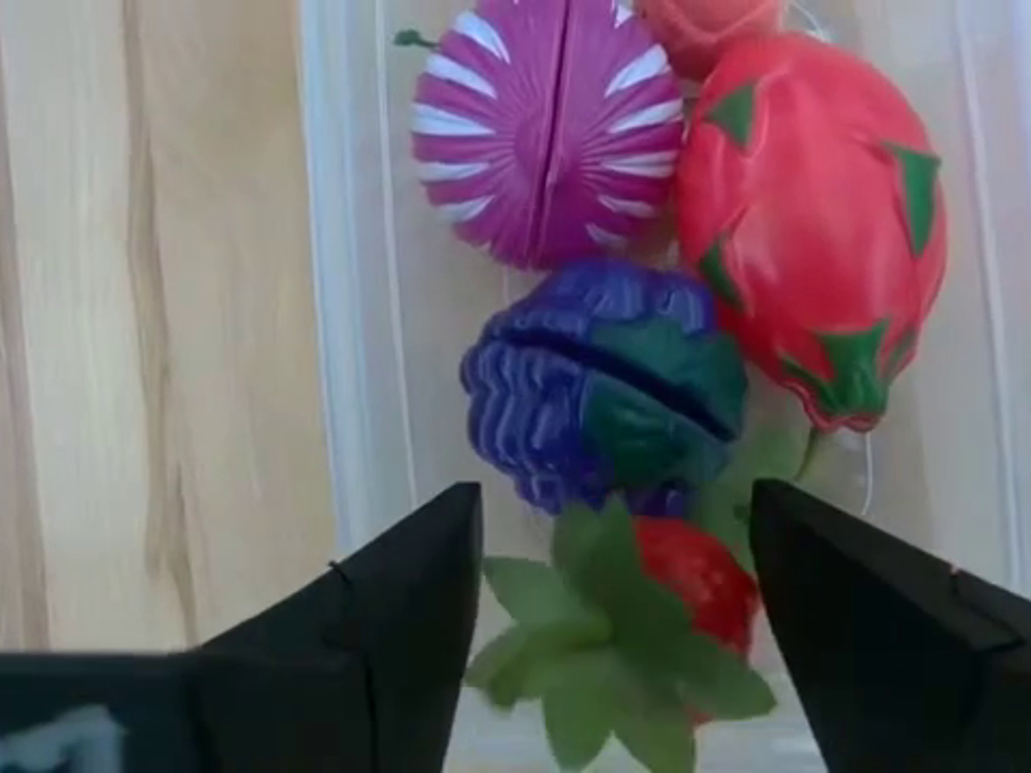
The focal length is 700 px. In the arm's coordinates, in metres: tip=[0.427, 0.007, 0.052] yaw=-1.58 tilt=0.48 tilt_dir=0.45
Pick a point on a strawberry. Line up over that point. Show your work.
Strawberry: pixel (686, 591)
Where the gripper would land: (615, 507)
Gap right in the image ≈ 0.011 m
Gap up in the image ≈ -0.011 m
Image right, in the arm's axes = (cos(yaw), sin(yaw)) = (cos(-1.58), sin(-1.58)) = (-0.009, -1.000)
Image up, in the arm's axes = (-sin(yaw), cos(yaw)) = (1.000, -0.009)
Move = gap right × image right + gap up × image up = 0.011 × (-0.009, -1.000) + (-0.011) × (1.000, -0.009) = (-0.011, -0.011) m
Goal = tip + move = (0.427, 0.007) + (-0.011, -0.011) = (0.416, -0.004) m
Length of the move = √((-0.011)² + (-0.011)²) = 0.016 m
Lined up to begin with (within 0.02 m)? 0.016 < 0.02, so yes
